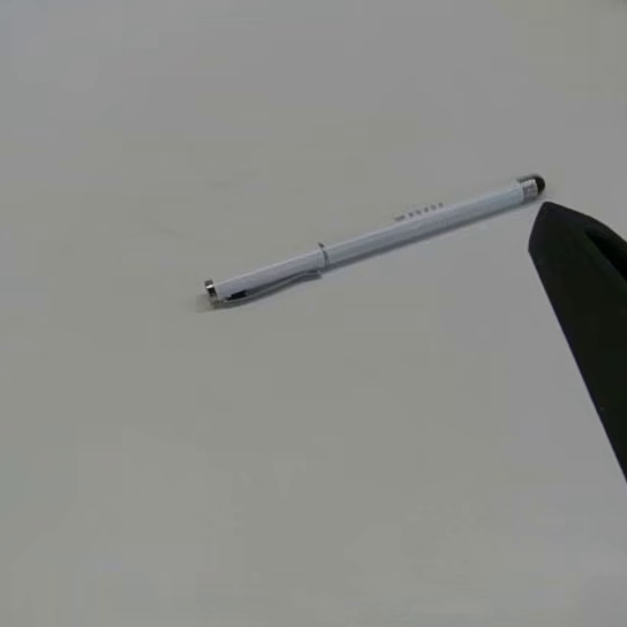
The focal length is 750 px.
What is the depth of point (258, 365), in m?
0.266
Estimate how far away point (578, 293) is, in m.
0.105
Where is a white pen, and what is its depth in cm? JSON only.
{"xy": [418, 224], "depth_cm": 28.8}
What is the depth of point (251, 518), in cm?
23.0
